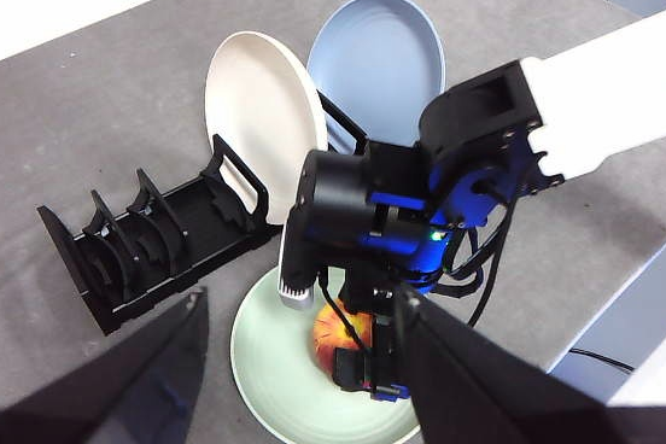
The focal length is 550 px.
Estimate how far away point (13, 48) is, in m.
0.814
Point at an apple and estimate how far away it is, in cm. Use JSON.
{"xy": [331, 334], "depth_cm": 47.1}
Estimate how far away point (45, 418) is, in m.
0.065
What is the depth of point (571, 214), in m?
0.630
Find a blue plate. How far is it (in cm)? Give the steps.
Location: (375, 60)
Opposite edges: (342, 110), (429, 20)
Apparent size = √((429 − 342)² + (110 − 20)²) = 125 px
Actual size ≈ 14.7 cm
Distance from the camera = focal length × actual size ÷ apparent size = 550 × 14.7 ÷ 125 = 64.7 cm
